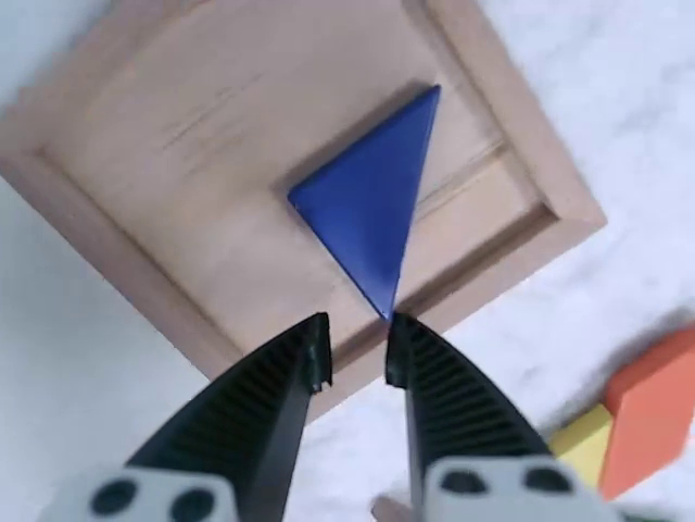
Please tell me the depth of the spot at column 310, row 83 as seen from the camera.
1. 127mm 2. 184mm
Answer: 1
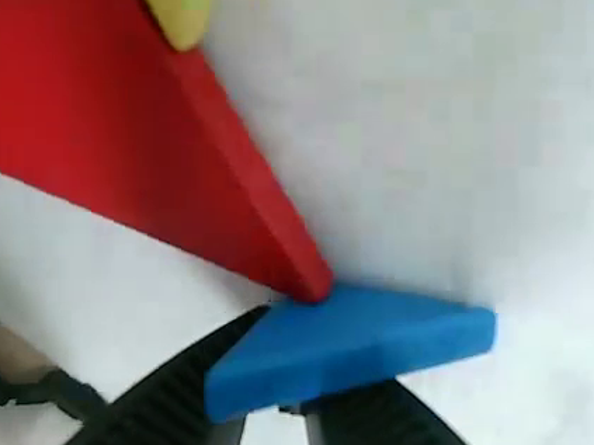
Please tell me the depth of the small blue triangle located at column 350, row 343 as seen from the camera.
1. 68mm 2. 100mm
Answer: 2
